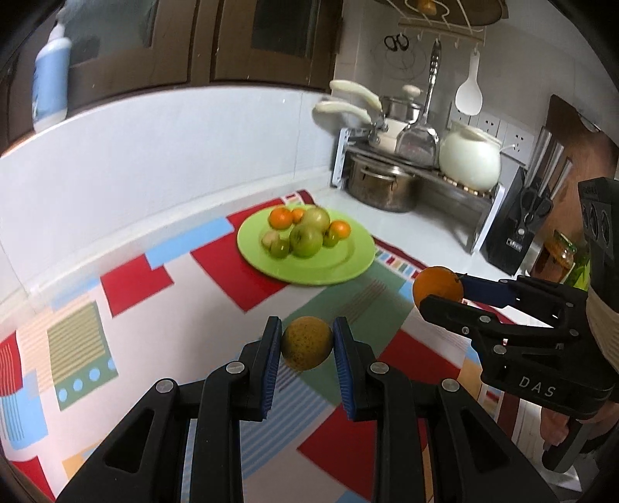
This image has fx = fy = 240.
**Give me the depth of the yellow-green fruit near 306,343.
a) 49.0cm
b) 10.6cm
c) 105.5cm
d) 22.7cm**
b

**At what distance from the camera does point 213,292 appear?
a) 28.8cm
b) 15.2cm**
a

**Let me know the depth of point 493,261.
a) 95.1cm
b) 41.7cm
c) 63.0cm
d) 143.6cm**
b

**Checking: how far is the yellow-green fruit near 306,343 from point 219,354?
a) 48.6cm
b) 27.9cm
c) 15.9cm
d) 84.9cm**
c

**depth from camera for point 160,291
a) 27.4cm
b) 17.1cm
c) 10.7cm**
a

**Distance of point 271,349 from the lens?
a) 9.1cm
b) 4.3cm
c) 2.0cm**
a

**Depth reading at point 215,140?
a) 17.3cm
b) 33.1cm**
b

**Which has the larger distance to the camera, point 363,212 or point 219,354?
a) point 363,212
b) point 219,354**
a

